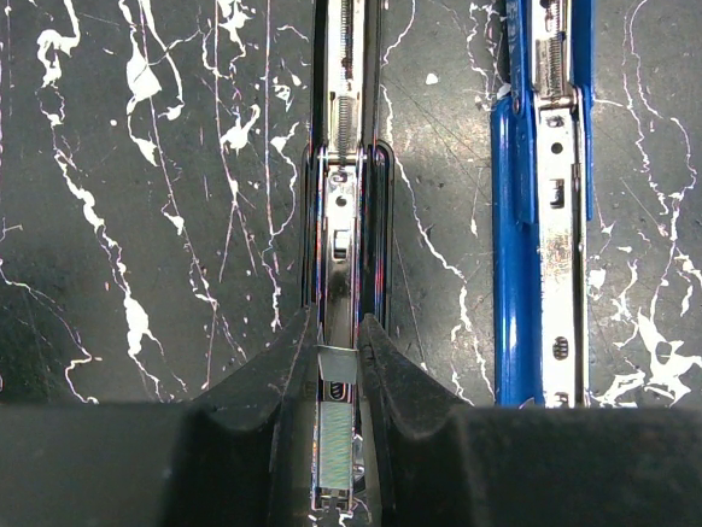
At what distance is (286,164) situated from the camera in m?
0.198

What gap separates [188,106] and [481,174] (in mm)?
125

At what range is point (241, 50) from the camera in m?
0.192

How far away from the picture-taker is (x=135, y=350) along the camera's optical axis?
221 mm

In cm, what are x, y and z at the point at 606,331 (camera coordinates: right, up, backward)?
(10.5, -2.8, -19.5)

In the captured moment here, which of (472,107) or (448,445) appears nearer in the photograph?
(448,445)

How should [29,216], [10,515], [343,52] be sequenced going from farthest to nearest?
[29,216], [343,52], [10,515]

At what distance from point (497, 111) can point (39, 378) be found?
244mm

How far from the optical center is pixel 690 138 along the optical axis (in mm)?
179

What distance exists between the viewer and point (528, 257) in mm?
180

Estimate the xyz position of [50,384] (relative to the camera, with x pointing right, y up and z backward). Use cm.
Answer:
(-14.9, -6.0, -22.9)

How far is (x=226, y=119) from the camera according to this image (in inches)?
7.79

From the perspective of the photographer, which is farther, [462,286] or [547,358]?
[462,286]

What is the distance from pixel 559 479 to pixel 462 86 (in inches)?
7.03

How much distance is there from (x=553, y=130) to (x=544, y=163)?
0.036ft

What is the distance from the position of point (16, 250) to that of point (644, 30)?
28.3 cm

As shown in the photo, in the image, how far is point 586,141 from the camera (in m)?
0.158

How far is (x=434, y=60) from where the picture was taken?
0.185 meters

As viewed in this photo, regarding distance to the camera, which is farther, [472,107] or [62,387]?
[62,387]

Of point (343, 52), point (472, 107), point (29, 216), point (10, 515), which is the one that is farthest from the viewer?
point (29, 216)

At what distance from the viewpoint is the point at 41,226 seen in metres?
0.215

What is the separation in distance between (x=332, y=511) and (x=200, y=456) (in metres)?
0.209

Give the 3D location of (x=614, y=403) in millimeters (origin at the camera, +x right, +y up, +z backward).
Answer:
(111, -59, -199)
